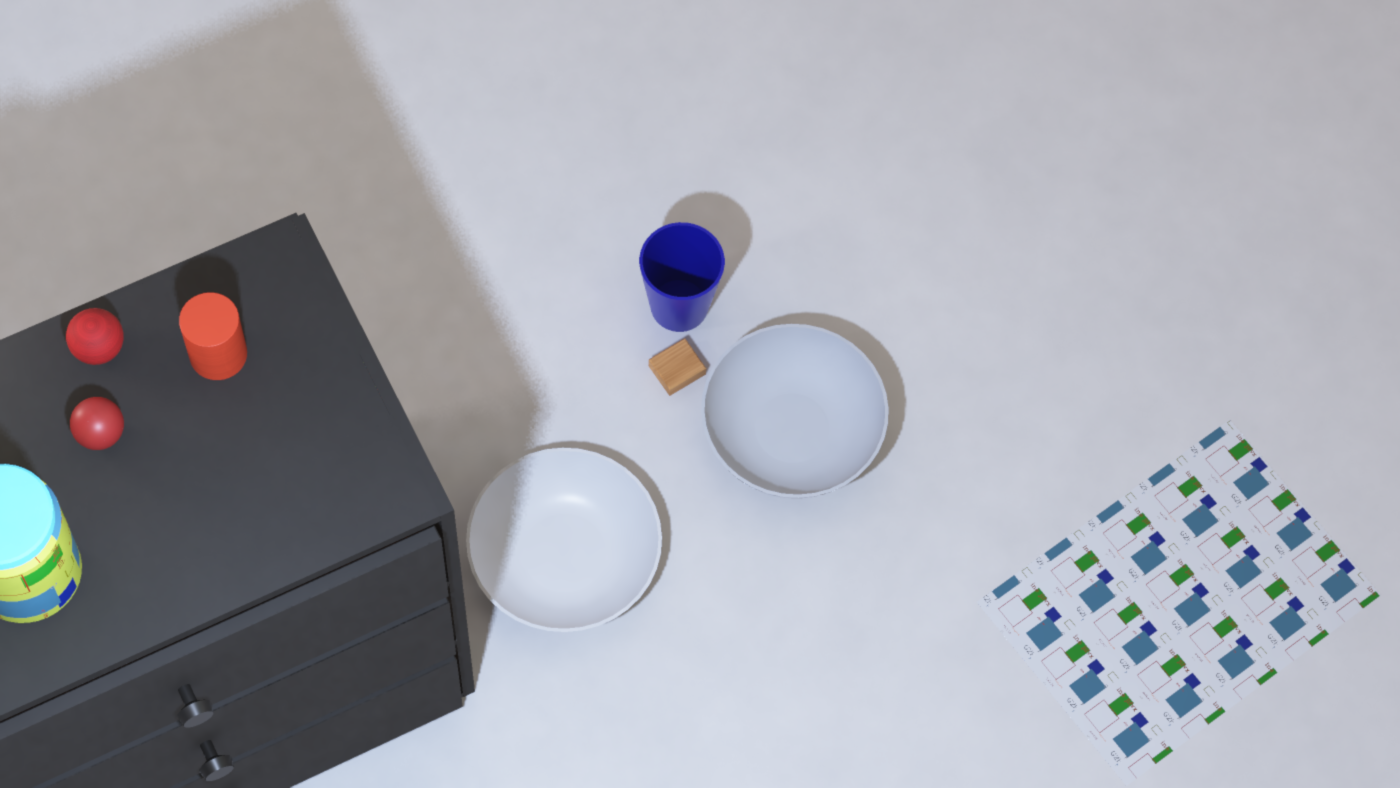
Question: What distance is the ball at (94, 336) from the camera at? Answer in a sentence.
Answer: The ball at (94, 336) sits 2.47 metres from the camera.

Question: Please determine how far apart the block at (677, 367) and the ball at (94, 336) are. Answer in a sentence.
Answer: In the real scene, the block at (677, 367) and the ball at (94, 336) are separated by 0.68 metres, point to point.

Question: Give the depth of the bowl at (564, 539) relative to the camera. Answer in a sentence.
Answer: The depth at the bowl at (564, 539) is 2.95 metres.

